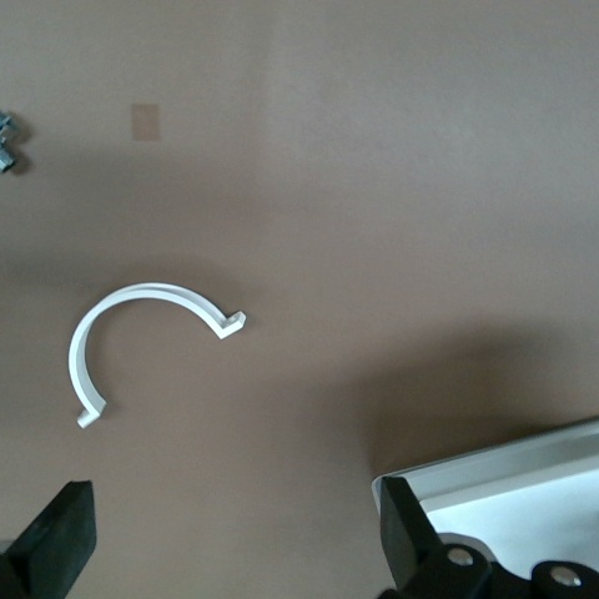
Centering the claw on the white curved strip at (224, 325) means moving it 34 mm to the left and 18 mm up.
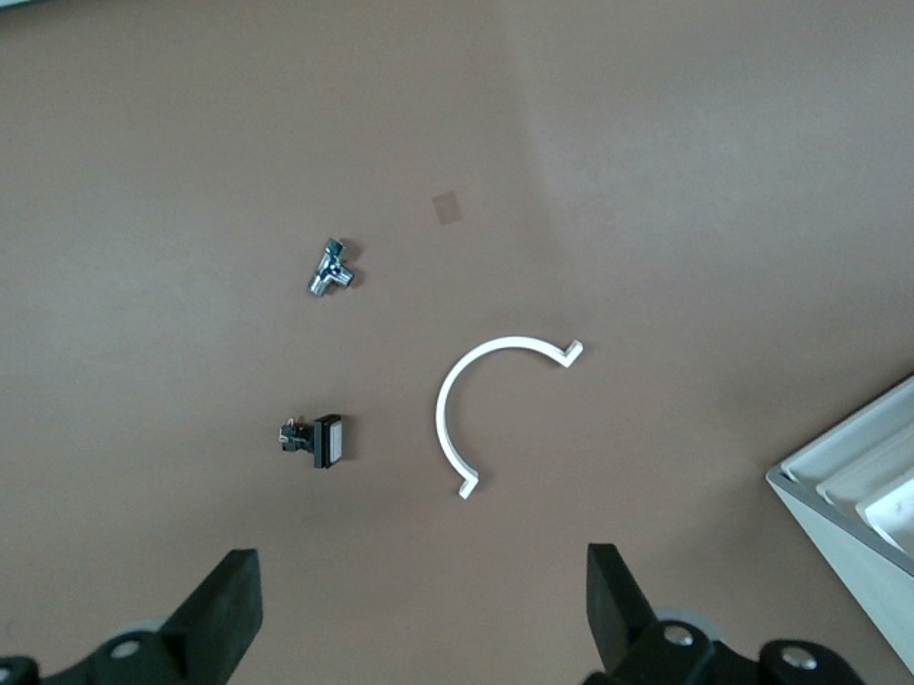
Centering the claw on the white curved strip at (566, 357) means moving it 113 mm to the right and 20 mm up.
